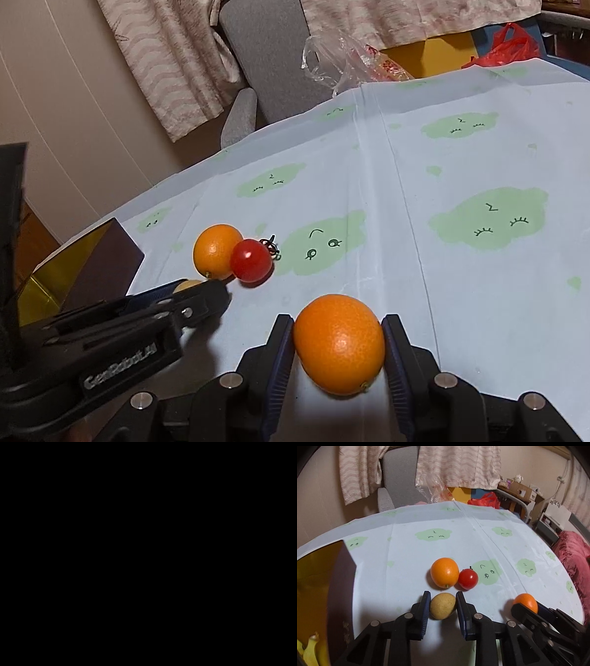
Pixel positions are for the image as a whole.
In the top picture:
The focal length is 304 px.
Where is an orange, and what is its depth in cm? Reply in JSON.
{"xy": [338, 344], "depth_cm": 10.2}
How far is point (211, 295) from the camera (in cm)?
16.2
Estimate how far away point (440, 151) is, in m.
0.216
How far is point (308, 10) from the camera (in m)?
0.712
